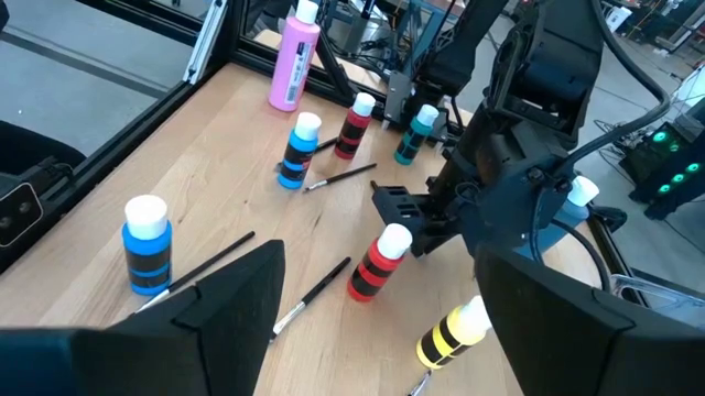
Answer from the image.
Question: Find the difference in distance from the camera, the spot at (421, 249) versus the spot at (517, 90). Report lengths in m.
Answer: 0.138 m

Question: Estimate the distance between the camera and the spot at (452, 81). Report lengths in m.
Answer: 0.577 m

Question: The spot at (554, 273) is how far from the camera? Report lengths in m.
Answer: 0.082 m

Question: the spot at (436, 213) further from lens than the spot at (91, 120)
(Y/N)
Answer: N

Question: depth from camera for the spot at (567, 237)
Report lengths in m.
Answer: 0.603 m

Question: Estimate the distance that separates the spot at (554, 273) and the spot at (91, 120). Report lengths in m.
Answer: 1.881 m

